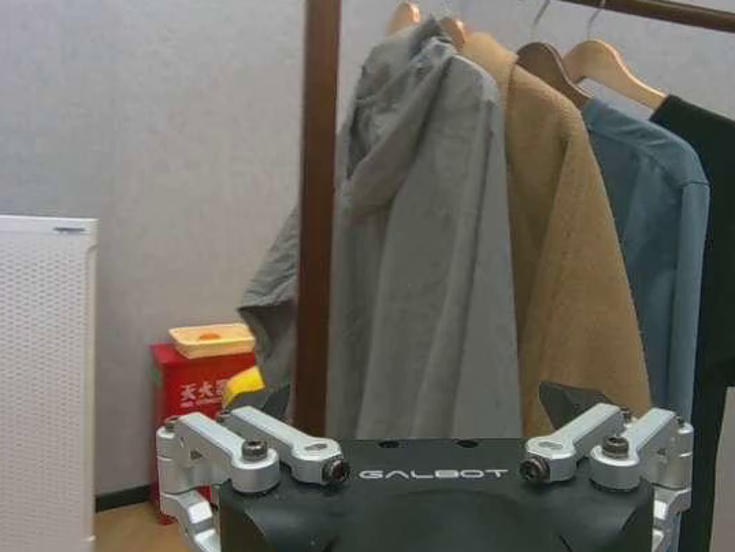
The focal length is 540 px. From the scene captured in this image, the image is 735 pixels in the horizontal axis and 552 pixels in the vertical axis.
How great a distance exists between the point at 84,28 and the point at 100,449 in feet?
4.636

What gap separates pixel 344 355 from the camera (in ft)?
2.344

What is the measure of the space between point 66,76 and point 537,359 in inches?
71.01

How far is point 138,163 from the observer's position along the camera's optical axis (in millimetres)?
1861

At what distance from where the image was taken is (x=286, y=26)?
206.0cm

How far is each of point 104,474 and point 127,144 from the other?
1.162 m

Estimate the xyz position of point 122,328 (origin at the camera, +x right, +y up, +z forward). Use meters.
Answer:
(-0.851, -0.181, 1.907)

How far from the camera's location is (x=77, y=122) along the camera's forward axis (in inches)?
68.87

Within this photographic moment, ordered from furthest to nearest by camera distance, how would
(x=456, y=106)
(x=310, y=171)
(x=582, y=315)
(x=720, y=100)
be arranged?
(x=720, y=100) → (x=310, y=171) → (x=456, y=106) → (x=582, y=315)

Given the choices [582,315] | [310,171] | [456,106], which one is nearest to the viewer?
[582,315]

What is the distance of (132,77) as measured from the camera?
181.1 cm

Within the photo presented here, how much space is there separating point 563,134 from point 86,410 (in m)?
1.611

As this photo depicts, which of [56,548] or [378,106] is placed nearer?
[378,106]

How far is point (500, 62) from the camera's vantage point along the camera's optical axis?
553 mm

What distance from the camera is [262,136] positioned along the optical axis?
206.8cm

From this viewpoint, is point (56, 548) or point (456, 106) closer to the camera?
point (456, 106)

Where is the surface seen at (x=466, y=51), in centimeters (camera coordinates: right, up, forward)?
(10.9, 24.8, 58.7)

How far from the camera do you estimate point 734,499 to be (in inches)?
57.90

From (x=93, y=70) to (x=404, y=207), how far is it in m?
1.587

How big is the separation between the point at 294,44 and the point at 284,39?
83 mm

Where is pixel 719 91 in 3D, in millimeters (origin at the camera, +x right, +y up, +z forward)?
(978, 514, 1445)

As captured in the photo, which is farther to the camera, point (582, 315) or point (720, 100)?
point (720, 100)

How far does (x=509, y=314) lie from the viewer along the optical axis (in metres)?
0.459
